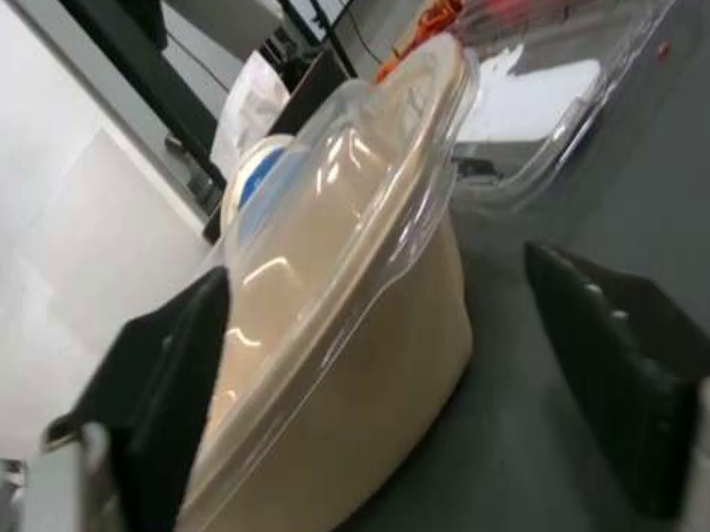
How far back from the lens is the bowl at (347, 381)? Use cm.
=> 13.6
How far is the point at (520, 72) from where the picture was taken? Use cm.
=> 24.4
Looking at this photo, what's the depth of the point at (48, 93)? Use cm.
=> 58.6
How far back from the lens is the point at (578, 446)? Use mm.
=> 122
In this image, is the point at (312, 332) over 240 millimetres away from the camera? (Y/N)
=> N
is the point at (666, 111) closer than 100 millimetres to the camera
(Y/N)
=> N
